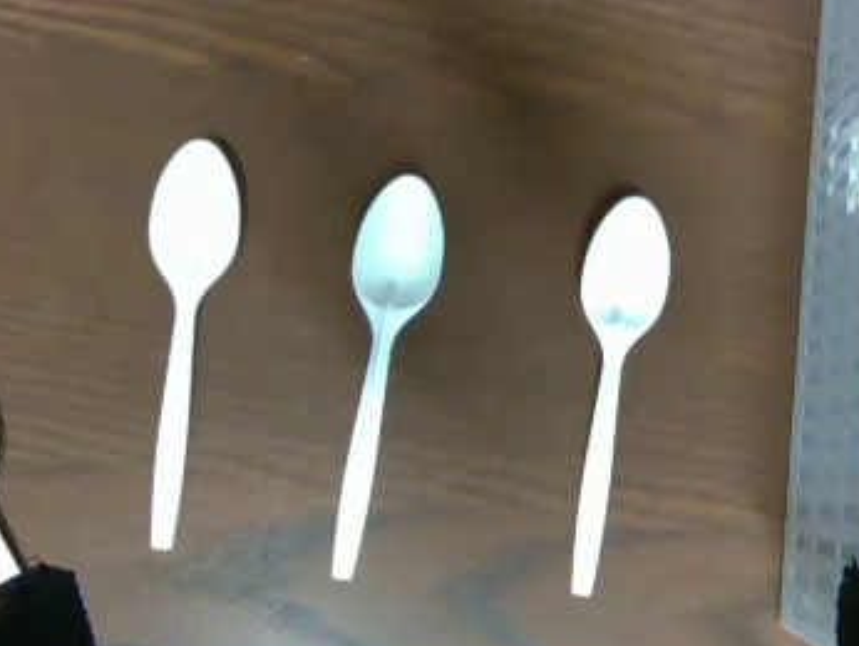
Depth-wise, along the approach, the white plastic spoon at column 626, row 259 lies in front of the fingers by 9.9 inches.
To reach the white plastic spoon at column 626, row 259, the hand has to go right.
